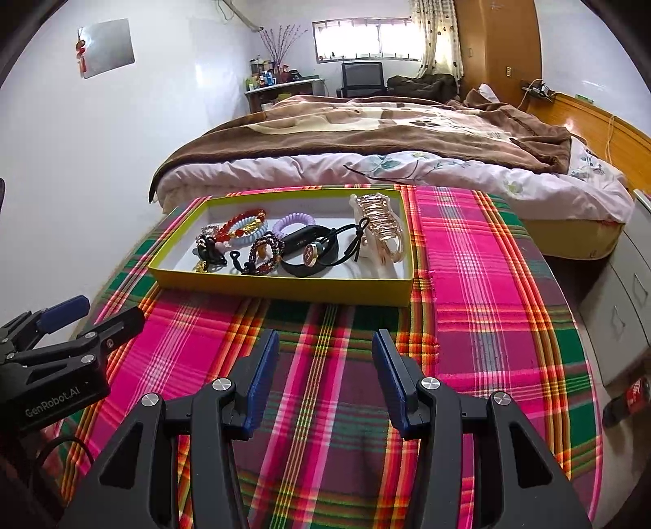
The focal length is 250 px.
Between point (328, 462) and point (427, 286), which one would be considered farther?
point (427, 286)

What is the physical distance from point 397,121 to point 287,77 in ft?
6.30

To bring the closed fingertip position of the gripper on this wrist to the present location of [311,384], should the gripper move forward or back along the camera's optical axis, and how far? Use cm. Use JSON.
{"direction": "forward", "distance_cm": 3.7}

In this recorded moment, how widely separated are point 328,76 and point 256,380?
2950 mm

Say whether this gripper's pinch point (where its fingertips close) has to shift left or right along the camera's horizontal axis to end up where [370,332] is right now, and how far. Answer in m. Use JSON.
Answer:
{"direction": "right", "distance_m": 0.036}

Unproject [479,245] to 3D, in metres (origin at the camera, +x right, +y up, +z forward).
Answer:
(0.178, 0.031, 0.246)

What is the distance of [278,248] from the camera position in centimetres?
24.7

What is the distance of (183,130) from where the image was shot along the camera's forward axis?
55.06 inches

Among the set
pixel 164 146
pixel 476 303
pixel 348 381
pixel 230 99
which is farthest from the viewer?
pixel 230 99

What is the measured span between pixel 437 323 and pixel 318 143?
674 millimetres

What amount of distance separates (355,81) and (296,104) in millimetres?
1568

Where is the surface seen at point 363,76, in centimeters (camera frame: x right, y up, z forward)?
(41.2, 202.7, 196.9)

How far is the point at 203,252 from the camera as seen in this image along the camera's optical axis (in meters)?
0.27

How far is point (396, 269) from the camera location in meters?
0.23

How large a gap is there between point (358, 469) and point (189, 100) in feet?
7.08

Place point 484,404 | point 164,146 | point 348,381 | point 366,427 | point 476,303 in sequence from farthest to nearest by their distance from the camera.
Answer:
point 164,146, point 476,303, point 348,381, point 366,427, point 484,404

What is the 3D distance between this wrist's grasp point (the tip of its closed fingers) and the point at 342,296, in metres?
0.08

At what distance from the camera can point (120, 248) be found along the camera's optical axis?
1078 mm

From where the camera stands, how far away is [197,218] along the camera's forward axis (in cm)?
32.4

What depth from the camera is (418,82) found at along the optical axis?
1.75m

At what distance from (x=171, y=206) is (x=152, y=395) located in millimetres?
868

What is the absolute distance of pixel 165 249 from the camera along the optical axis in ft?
0.88

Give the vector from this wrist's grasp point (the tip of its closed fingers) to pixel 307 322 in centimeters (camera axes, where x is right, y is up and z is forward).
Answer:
(-1.4, -0.5, 7.7)

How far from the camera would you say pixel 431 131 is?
78.4 centimetres

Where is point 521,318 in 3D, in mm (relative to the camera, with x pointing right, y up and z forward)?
(181, -41, 173)

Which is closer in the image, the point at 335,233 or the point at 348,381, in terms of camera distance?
the point at 348,381
